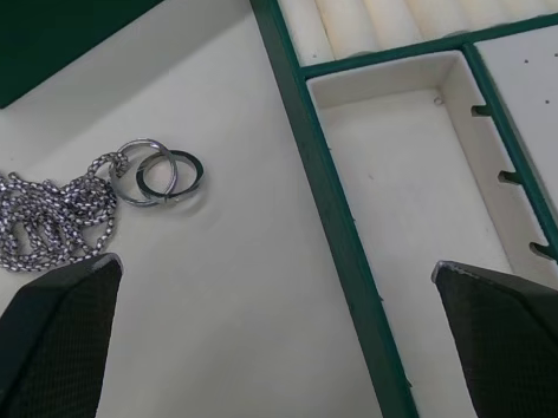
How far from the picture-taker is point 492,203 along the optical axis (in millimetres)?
143

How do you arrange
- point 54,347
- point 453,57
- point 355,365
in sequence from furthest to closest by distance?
point 453,57
point 355,365
point 54,347

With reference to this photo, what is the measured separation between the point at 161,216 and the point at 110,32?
73mm

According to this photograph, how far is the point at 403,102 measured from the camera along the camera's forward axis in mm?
156

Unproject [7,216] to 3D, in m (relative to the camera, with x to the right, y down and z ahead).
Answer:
(-0.084, 0.002, 0.136)

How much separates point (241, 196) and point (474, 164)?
2.86 inches

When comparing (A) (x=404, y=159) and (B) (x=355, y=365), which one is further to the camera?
(A) (x=404, y=159)

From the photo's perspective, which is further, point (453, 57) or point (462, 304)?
point (453, 57)

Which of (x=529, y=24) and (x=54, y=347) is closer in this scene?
(x=54, y=347)

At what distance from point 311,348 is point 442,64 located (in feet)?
0.315

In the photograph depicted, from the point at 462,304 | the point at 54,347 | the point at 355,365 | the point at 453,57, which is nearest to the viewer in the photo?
the point at 54,347

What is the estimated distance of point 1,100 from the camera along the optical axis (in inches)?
5.84

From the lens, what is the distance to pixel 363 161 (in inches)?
5.85

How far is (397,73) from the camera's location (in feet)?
0.486

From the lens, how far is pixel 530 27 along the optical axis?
15.0 centimetres

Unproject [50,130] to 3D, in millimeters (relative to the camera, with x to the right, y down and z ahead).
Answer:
(-76, -26, 150)

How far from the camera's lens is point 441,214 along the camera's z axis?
0.469 feet

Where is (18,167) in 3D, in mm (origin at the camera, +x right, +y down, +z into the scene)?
(-85, -14, 144)

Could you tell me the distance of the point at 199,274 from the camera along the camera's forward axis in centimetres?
13.3

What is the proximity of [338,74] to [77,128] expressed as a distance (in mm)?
86

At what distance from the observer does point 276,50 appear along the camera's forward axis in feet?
0.504

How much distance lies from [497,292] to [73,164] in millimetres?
126

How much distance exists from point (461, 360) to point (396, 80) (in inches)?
3.61
